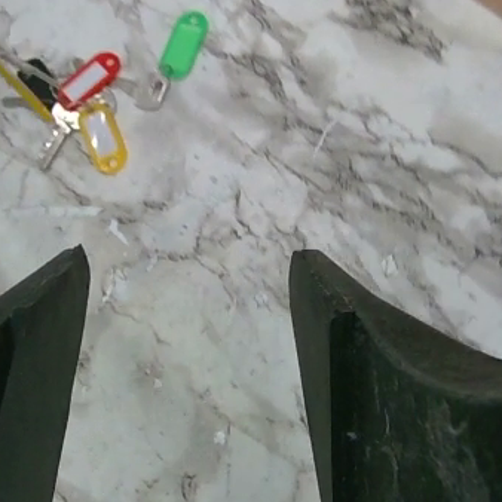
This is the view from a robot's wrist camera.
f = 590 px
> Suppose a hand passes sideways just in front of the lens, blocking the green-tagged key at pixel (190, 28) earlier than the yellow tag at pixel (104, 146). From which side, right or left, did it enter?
right
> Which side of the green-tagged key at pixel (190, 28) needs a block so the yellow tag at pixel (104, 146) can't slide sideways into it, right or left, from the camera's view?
left
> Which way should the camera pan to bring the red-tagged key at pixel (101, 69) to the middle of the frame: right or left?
left
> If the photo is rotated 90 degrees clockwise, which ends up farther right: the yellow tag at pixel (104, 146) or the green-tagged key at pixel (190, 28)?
the green-tagged key
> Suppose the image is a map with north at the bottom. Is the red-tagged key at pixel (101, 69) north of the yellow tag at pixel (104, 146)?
no
